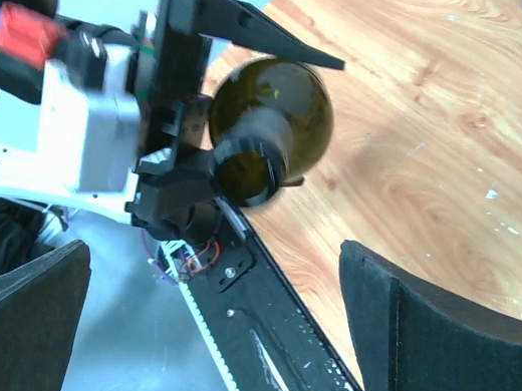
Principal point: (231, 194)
Question: Measured from the camera, what are the coordinates of the dark green bottle along x right, y forward, z up? Please use meters.
Answer: (0.023, 0.239, 0.049)

